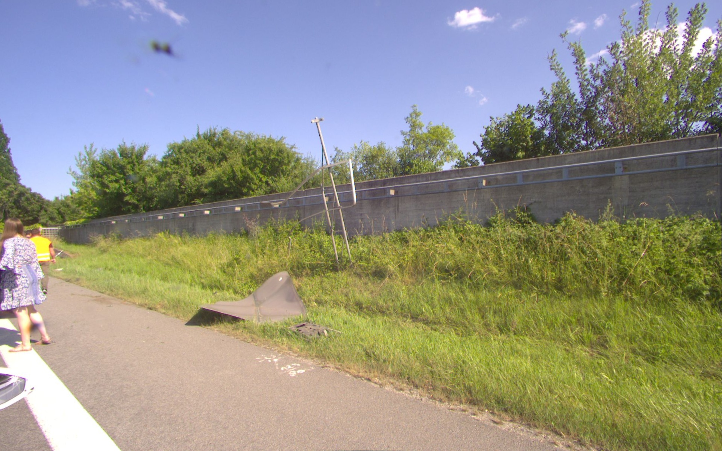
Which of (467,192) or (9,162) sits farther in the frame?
(9,162)

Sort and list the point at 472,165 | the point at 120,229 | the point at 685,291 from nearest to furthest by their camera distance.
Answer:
the point at 685,291, the point at 472,165, the point at 120,229

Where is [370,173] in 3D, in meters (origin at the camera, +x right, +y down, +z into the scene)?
(0.30, -1.90, 12.37)

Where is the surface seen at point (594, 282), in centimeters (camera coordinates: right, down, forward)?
(372, 76, 589)

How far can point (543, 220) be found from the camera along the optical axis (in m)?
7.55

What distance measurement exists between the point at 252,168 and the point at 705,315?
15.4m

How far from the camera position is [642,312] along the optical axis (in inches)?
204

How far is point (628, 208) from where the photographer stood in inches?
261

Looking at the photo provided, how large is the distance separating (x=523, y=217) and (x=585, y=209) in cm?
112

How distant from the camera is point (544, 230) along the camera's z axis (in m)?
6.98

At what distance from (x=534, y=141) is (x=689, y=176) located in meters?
3.75

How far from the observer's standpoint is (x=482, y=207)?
27.5ft

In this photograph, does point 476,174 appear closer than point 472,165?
Yes

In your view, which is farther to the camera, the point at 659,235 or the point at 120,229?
the point at 120,229

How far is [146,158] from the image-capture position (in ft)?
85.4

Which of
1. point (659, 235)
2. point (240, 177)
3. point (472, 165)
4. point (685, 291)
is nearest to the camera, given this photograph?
point (685, 291)

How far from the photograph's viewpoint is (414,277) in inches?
309

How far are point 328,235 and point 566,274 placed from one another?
671cm

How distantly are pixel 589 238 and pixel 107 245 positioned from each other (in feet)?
82.7

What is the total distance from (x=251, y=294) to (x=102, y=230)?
24.1 meters

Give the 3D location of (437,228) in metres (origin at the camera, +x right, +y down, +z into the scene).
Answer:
(1.79, -0.08, 8.66)

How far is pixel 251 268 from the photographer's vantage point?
1081cm

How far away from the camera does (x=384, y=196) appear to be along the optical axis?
1013cm
